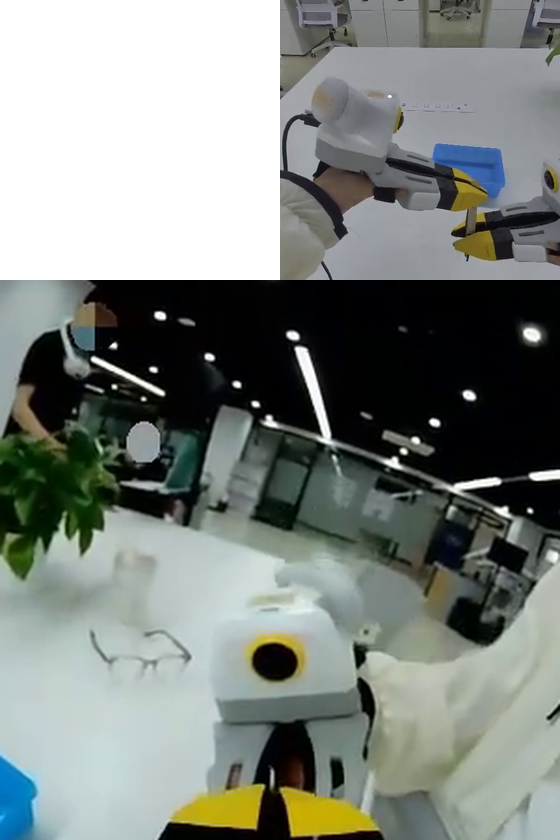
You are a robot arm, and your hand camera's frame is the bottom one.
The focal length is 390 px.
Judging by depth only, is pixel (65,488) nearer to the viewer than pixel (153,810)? No.
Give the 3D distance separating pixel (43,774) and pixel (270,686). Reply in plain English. They're about 31.2 cm apart.
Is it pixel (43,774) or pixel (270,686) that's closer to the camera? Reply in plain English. Looks like pixel (270,686).
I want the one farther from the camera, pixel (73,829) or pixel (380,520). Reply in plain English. Pixel (380,520) is the farther one.
